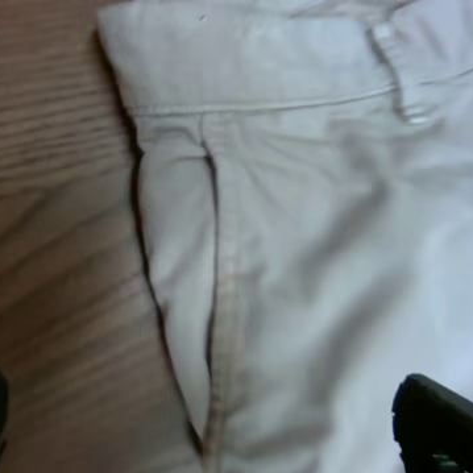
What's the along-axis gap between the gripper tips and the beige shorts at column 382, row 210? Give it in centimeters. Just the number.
11.9

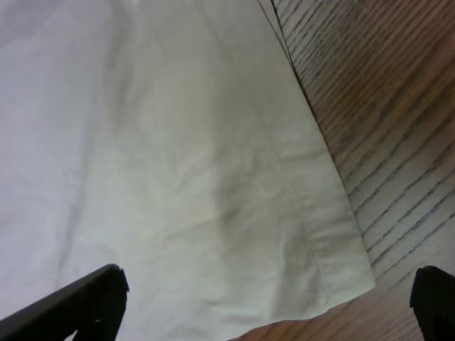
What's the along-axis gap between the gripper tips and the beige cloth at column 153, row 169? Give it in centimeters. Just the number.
9.2

